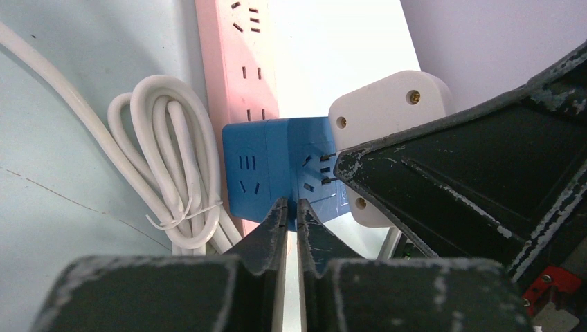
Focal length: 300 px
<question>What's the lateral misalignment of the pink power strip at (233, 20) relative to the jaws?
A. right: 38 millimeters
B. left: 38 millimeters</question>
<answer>B.</answer>
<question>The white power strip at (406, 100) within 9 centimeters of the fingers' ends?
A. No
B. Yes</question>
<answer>B.</answer>
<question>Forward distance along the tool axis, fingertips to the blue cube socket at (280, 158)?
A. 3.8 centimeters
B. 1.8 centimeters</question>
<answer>B.</answer>
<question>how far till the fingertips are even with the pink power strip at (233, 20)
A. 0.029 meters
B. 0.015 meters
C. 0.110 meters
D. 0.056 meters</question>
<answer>C.</answer>
